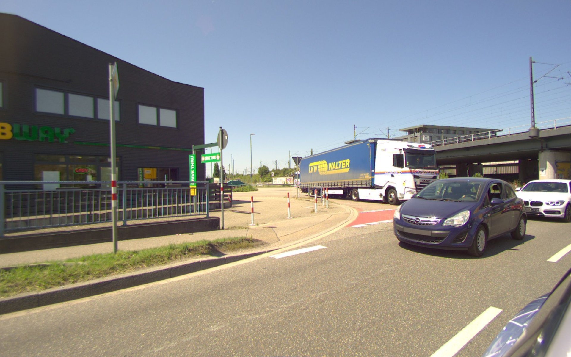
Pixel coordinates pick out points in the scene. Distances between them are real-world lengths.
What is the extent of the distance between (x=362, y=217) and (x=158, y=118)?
12.7 meters

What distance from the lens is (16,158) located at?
12.6 meters

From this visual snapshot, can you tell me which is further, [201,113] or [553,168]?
[553,168]

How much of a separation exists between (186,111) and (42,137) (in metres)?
7.38

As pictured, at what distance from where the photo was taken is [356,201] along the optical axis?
20.0 meters

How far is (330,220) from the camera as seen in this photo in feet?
33.5

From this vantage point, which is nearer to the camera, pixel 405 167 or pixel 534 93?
pixel 405 167

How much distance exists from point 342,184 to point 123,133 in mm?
15508

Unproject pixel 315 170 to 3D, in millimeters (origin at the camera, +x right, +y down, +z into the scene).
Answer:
(3231, -412, 28369)

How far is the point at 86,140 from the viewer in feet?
47.4

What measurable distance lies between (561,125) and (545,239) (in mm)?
36382

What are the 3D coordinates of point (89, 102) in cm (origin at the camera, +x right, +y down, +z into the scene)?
(-955, -346, 1466)

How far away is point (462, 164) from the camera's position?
227ft

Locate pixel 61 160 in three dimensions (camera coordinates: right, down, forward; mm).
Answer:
(-10622, -684, 14221)

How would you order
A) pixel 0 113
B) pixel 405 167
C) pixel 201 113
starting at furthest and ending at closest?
pixel 201 113 → pixel 405 167 → pixel 0 113

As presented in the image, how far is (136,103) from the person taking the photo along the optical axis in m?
16.2

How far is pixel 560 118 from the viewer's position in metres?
32.1

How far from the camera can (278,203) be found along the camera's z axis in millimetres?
18521

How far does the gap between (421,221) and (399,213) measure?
709mm

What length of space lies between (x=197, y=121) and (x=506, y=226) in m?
16.7

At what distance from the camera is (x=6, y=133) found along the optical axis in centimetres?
1226

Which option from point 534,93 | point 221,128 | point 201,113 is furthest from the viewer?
point 534,93

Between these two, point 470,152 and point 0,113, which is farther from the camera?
point 470,152
